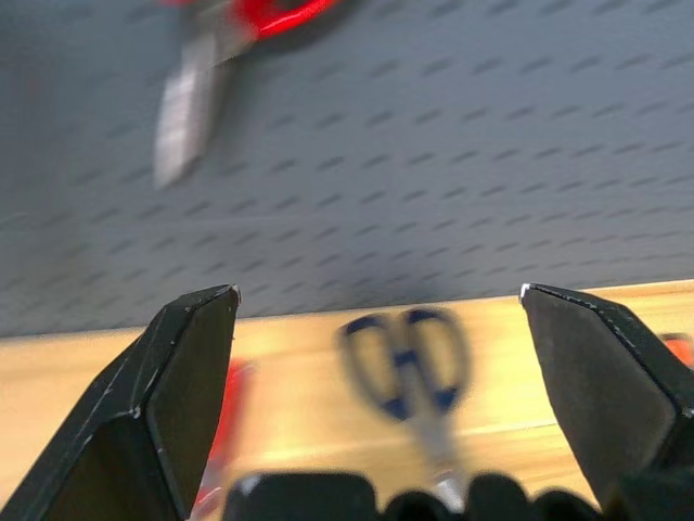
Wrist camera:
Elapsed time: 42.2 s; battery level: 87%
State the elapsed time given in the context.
42.2 s

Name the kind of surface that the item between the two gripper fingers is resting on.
A light wooden surface

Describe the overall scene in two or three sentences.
A gripper with two dark, angled fingers is held above a light wooden surface where a pair of scissors lies, with red items partly visible at either side. Beyond the wood is a grey surface with rows of small dark marks, and a red-handled tool with metal blades is partly visible at the top left. The picture is somewhat blurry.

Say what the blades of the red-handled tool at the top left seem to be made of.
They seem to be made of metal.

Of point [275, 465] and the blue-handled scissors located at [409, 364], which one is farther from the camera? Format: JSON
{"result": "blue-handled scissors located at [409, 364]"}

